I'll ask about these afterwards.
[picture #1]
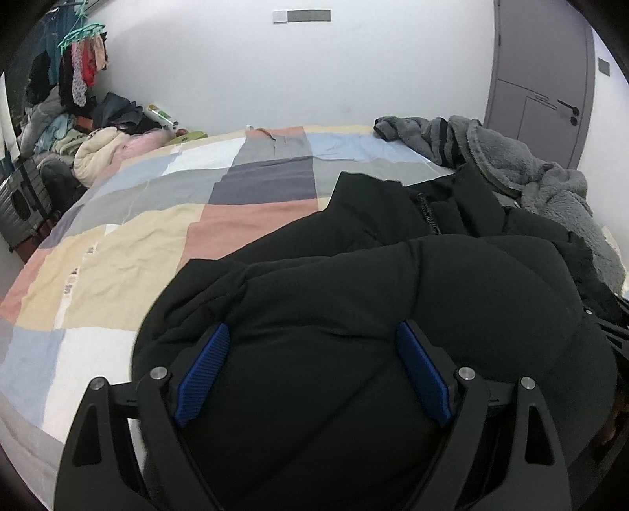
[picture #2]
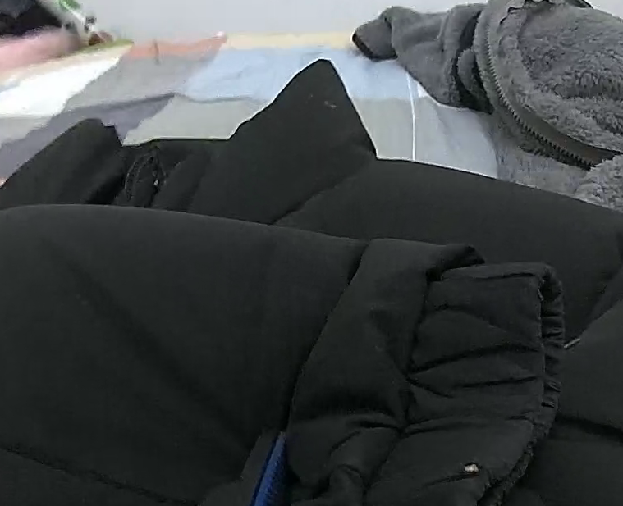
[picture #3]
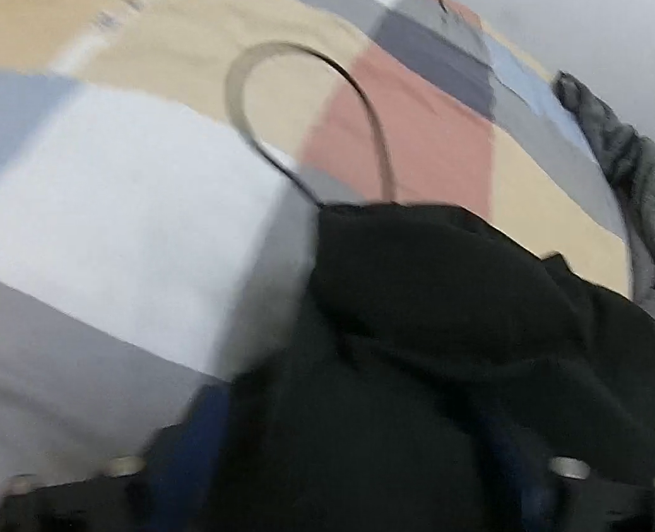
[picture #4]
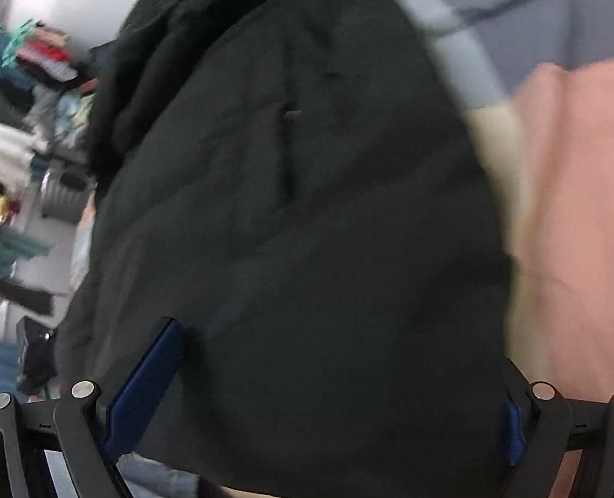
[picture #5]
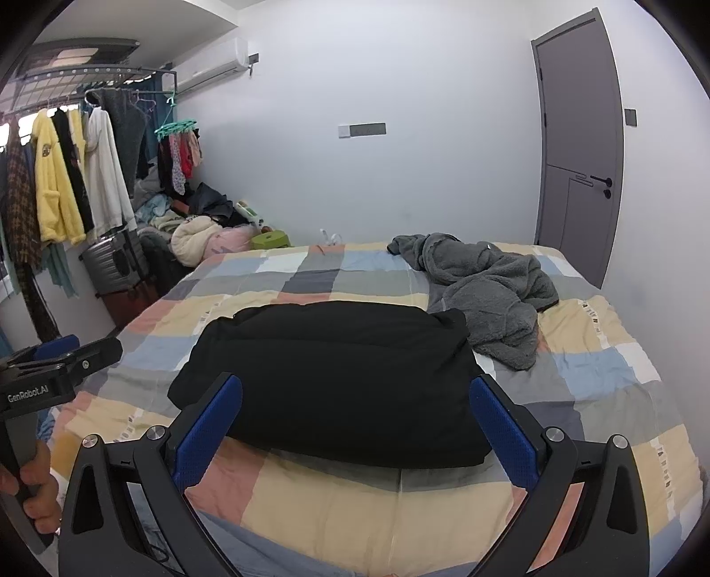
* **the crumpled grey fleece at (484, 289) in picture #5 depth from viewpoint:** 60.6 cm
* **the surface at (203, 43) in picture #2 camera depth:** 66.7 cm
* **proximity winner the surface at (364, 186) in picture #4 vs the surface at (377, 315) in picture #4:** The surface at (377, 315) in picture #4
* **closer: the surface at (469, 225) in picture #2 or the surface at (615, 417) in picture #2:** The surface at (615, 417) in picture #2
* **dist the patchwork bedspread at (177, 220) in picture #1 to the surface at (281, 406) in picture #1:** 33.0 cm
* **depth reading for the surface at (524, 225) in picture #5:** 177.7 cm
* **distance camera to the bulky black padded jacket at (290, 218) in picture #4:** 12.4 cm
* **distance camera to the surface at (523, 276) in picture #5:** 63.2 cm
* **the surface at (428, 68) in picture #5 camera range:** 130.8 cm
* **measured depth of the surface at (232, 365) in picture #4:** 10.6 cm
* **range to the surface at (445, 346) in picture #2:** 10.1 cm
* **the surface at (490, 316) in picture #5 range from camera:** 54.9 cm
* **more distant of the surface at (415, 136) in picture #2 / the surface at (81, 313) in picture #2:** The surface at (415, 136) in picture #2
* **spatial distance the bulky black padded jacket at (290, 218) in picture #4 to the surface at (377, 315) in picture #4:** 5.1 cm
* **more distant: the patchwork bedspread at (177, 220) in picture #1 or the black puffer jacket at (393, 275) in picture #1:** The patchwork bedspread
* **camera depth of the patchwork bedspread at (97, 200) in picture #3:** 19.0 cm
